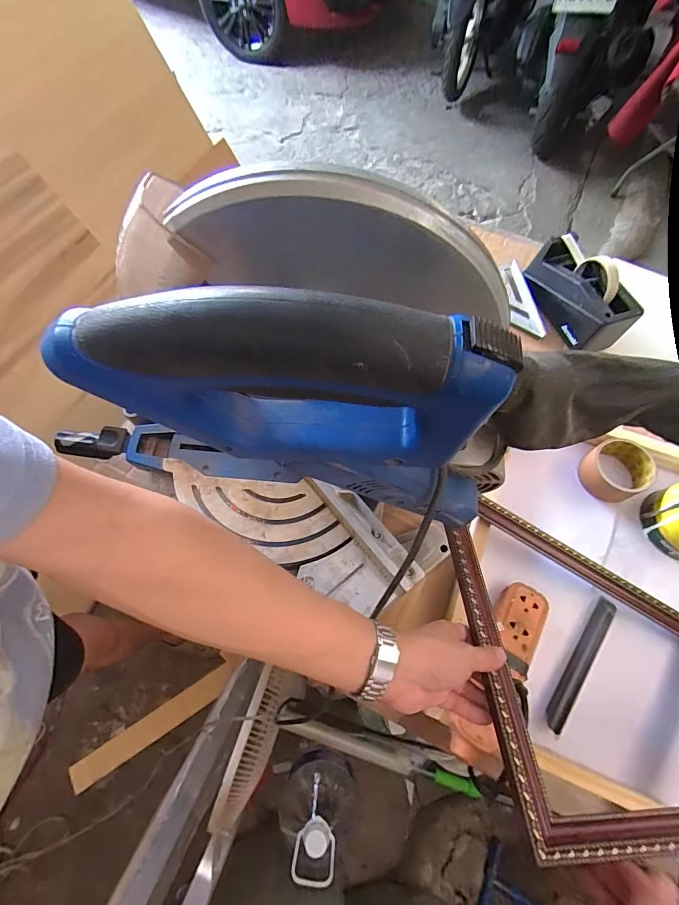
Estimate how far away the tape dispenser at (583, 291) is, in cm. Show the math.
Opposite edges: (543, 244), (618, 339)
True size ≈ 20.8 cm
Apparent size = √((618 − 543)² + (339 − 244)²) = 121 px
Focal length ≈ 390 px
Depth = focal length × true size ÷ apparent size = 390 × 20.8 ÷ 121 = 67.0 cm
